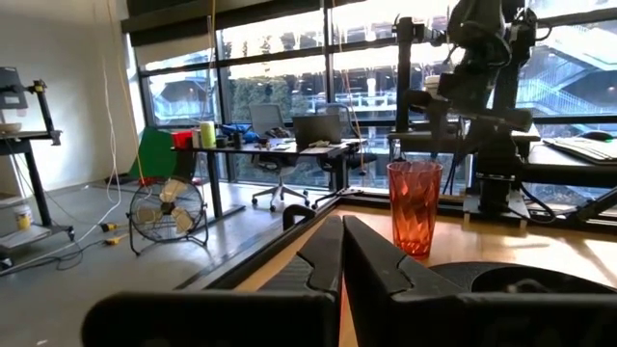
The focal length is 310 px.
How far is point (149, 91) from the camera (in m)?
4.991
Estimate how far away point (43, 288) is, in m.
2.136
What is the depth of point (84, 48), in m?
4.375
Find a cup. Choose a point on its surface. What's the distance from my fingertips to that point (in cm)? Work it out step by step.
Where the fingertips would meet: at (340, 231), depth: about 11.0 cm
Cup: at (415, 176), depth: about 52.0 cm
Forward = object depth - fingertip depth = 52.0 - 11.0 = 41.0 cm
Right of the fingertips: about 16.3 cm
Down from the fingertips: about -1.9 cm
Distance = sqrt(forward^2 + right^2 + down^2) = sqrt(41.0^2 + 16.3^2 + (-1.9)^2) = 44.2 cm
